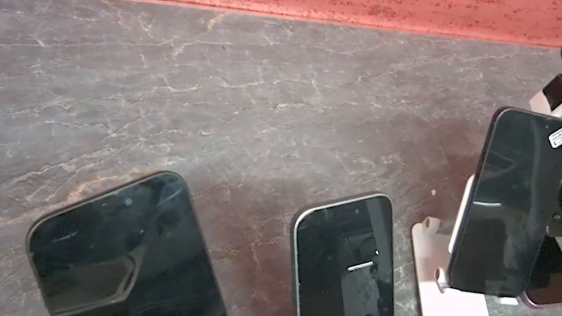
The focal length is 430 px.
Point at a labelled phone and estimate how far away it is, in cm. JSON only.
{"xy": [509, 207], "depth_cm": 34.4}
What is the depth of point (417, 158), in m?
0.511
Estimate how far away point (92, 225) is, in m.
0.197
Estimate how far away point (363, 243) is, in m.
0.272
